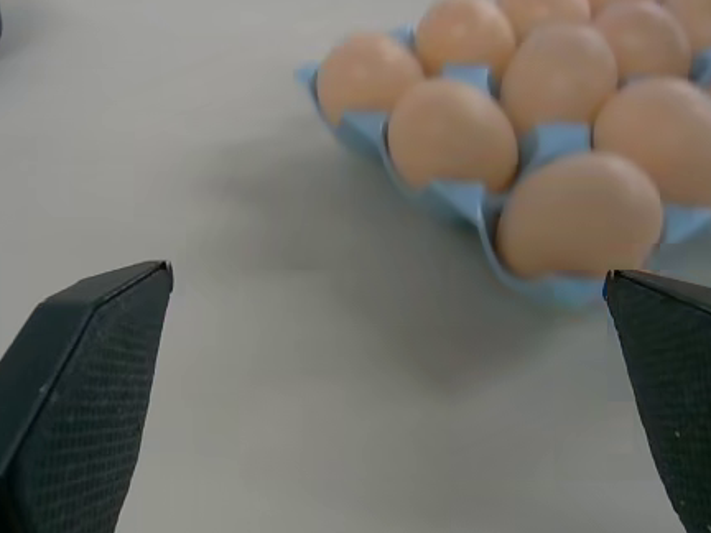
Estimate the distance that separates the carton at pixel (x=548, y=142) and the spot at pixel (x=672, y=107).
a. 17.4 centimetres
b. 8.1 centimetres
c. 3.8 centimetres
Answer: c
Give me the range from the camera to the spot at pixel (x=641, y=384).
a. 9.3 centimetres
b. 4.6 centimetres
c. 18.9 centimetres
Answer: a
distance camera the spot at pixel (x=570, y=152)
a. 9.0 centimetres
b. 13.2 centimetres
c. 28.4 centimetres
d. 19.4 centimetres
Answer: d
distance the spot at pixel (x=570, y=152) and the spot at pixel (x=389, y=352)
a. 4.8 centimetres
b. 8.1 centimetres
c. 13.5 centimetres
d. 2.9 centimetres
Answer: b
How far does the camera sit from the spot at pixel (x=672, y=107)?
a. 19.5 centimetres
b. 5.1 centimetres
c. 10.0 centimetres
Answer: a
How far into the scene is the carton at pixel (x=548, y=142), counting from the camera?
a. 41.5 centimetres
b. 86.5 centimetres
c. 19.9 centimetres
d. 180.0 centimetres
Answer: c
